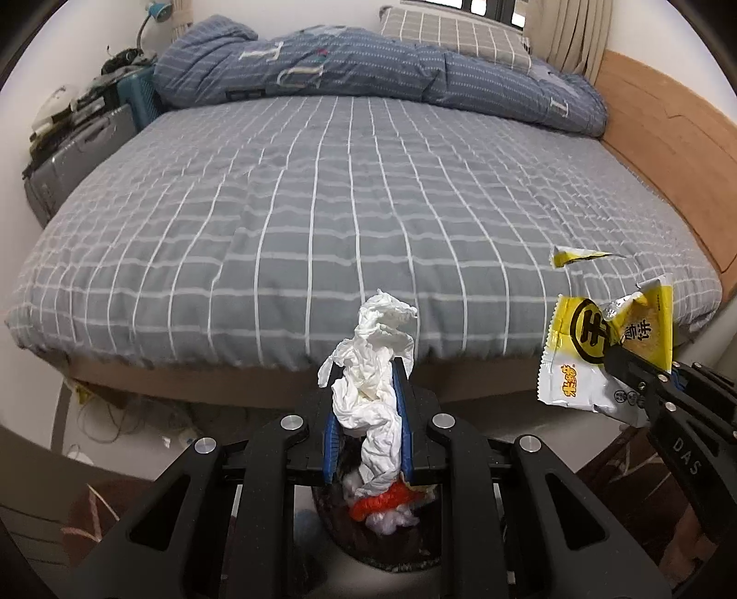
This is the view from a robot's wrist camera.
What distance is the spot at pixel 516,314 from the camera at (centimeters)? About 25.3 cm.
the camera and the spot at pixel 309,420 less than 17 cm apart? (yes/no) Yes.
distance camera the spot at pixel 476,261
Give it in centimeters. About 26.7 cm.
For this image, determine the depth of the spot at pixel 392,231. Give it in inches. About 11.3 in.
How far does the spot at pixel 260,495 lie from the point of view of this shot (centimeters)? About 4.9 cm.
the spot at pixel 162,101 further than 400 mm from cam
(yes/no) Yes.
